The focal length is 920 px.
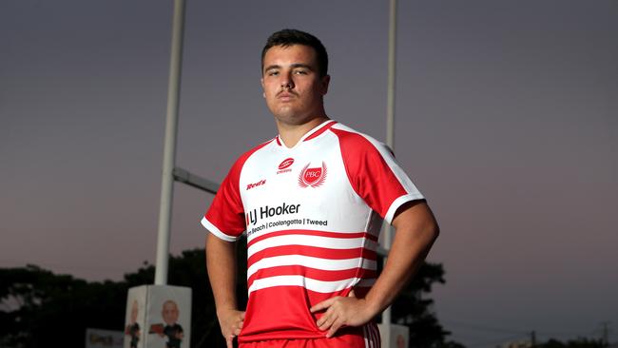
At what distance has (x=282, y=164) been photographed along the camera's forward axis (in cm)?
261

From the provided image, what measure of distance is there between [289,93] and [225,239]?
1.80ft

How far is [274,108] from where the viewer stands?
2578mm

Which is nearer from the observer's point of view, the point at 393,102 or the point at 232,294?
the point at 232,294

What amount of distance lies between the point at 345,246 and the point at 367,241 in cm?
7

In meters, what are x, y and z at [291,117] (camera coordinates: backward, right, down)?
(-2.59, -0.05, -0.16)

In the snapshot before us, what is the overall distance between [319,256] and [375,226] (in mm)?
185

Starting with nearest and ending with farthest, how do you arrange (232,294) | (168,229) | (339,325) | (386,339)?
(339,325) → (232,294) → (168,229) → (386,339)

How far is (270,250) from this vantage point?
8.19 feet

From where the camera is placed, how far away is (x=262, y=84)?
2648 mm

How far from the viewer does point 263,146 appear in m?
2.77

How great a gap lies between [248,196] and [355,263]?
1.35 ft

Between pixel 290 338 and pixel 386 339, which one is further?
pixel 386 339

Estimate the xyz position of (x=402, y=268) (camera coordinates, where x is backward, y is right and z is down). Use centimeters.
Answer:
(-235, 24, 24)

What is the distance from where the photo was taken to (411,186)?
2.42 meters

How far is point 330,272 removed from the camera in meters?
2.41

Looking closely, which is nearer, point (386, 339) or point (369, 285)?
point (369, 285)

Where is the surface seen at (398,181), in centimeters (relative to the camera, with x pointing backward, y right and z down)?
(-242, 24, 2)

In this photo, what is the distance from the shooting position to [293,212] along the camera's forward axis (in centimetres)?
248

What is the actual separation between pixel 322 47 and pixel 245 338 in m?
0.85

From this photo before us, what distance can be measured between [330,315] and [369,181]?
0.37 m

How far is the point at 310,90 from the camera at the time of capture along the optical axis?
2.57 m

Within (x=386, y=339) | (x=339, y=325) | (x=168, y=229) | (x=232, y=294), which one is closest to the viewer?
(x=339, y=325)
